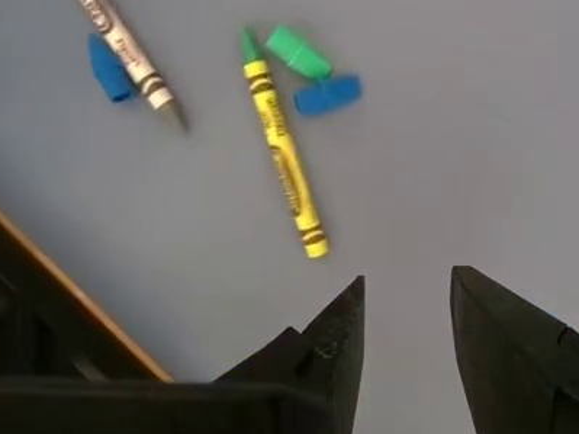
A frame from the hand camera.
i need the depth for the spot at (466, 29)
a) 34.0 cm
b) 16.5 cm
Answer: b)
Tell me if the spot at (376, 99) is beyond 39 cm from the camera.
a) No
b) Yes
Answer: a)
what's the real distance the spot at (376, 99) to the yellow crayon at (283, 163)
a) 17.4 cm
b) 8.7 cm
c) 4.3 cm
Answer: c)
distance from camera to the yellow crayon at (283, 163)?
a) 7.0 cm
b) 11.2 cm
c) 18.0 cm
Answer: c)
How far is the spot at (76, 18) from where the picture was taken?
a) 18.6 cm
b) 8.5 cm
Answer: a)
